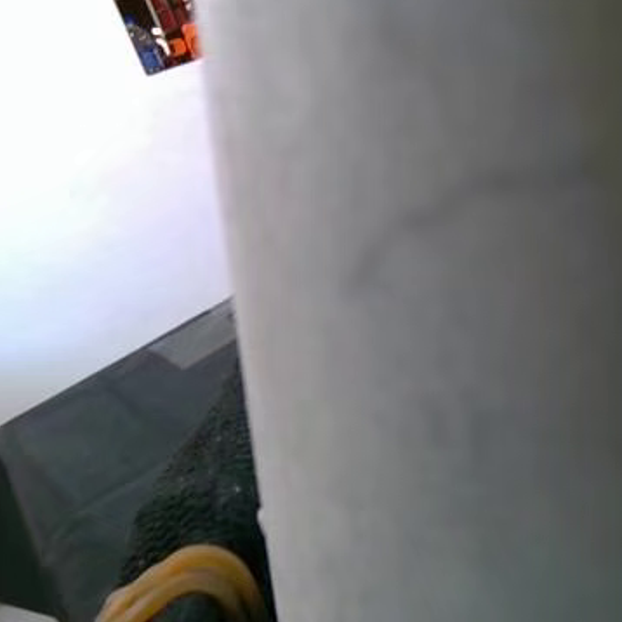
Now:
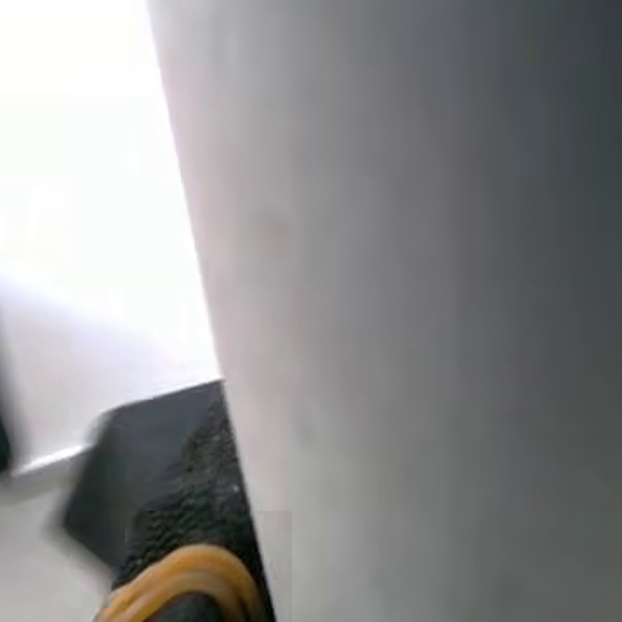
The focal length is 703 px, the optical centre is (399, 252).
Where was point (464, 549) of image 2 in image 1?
out of view
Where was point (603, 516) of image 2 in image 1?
out of view
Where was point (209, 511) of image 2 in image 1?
on the gripper
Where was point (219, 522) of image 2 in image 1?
on the gripper
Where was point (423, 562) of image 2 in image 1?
out of view
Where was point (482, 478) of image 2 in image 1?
out of view
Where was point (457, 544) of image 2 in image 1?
out of view
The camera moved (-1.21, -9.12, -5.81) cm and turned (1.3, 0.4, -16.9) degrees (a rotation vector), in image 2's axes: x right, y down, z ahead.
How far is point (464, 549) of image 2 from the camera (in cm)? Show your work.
In image 1: out of view, so can't triangulate
Depth ≈ 6.0 cm
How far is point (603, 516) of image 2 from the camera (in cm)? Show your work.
In image 1: out of view, so can't triangulate
Depth ≈ 5.7 cm
